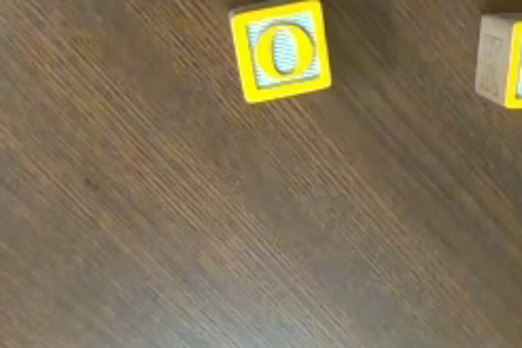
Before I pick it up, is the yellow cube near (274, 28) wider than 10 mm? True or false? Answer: true
